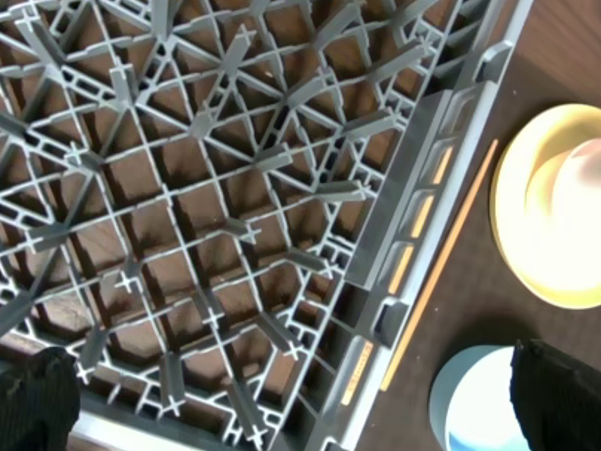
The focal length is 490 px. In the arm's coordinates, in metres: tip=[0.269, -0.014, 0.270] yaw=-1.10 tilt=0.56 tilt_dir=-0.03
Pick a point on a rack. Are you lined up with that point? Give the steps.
Rack: at (183, 154)
Going straight down, the gripper lands at: (180, 254)
Error right in the image ~ 0.002 m
Error up in the image ~ 0.074 m
Image right, in the arm's axes = (cos(yaw), sin(yaw)) = (cos(-1.10), sin(-1.10)) = (0.454, -0.891)
Image up, in the arm's axes = (-sin(yaw), cos(yaw)) = (0.891, 0.454)
Move = error right * image right + error up * image up = 0.002 * (0.454, -0.891) + 0.074 * (0.891, 0.454) = (0.067, 0.032) m
Target = tip + move = (0.269, -0.014) + (0.067, 0.032) = (0.336, 0.018) m
Length of the move = sqrt(0.067**2 + 0.032**2) = 0.074 m
Lined up (within 0.02 m)? 0.074 >= 0.02, so no
